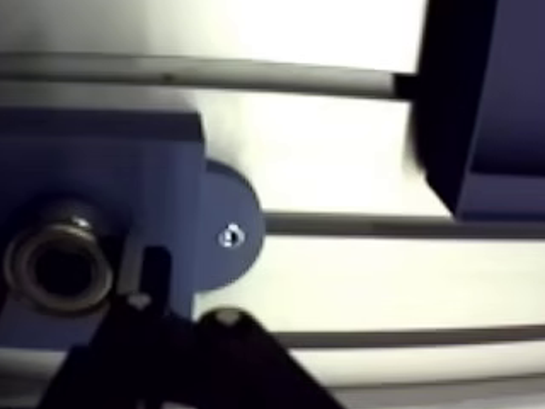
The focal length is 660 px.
Prompt: Figure out the depth difference between point (295, 237) and the closer point (16, 12)
Answer in cm. Leave out the unit.
Response: 4.9

Prompt: In this image, which is closer: point (252, 155) or point (421, 293)?
Response: point (252, 155)

Prompt: Depth of point (57, 360) from the viewer, in cm? Leave out the unit.
Response: 23.3

Prompt: I'd like the distance from the camera to point (506, 188). Answer in cm. Leave out the unit.
Response: 19.3

Prompt: Can you tell how far point (539, 254) is from the camera, in cm? Leave out the unit.
Response: 24.3

Prompt: How far would I have to move to get from point (506, 188) to point (16, 12) in a straight line, in cm? Leave out the unit.
Response: 15.6

Prompt: Tell me how far it is between point (421, 293) and point (539, 254). Answer in cm. Leave out the unit.
Response: 5.1

Prompt: Determine the distance from point (252, 155) to point (57, 360). Answer in cm. Leave out the unit.
Response: 10.9

